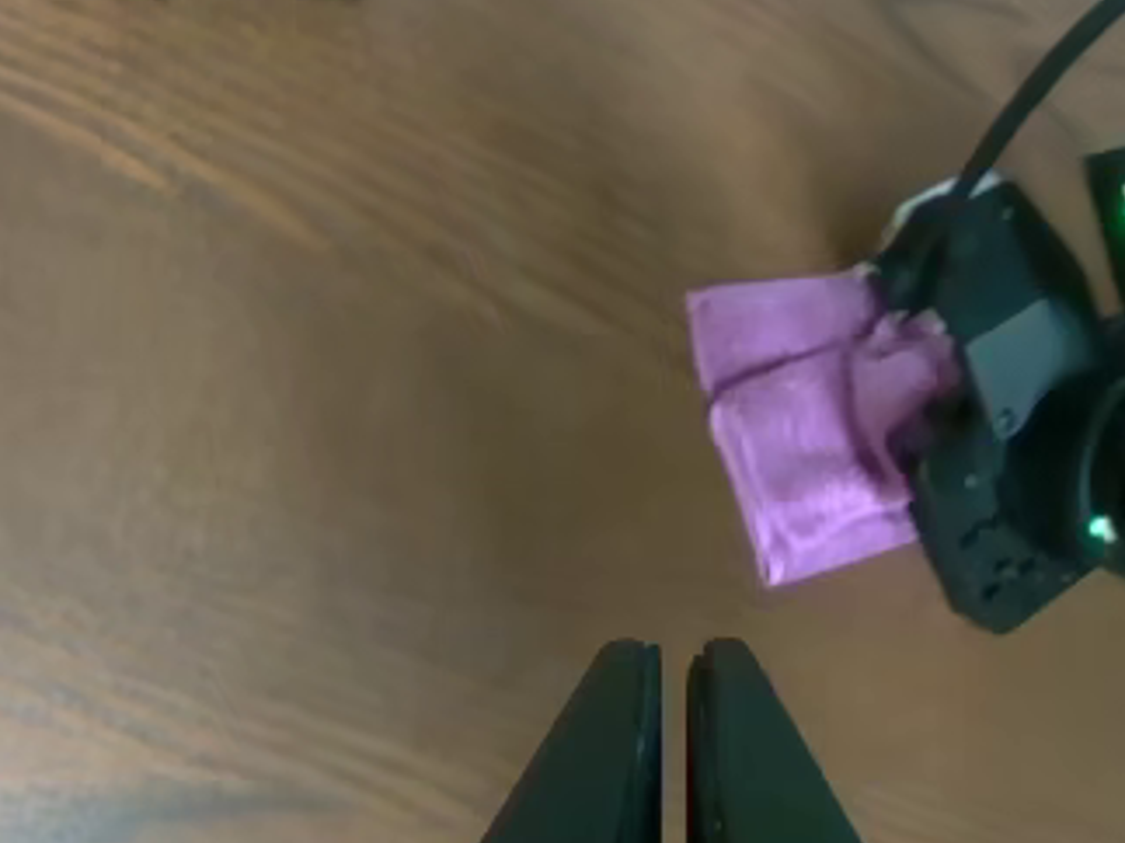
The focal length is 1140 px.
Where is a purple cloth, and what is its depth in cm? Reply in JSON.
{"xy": [823, 374], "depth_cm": 47.2}
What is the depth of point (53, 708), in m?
0.350
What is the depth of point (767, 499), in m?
0.442
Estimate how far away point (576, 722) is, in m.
0.076
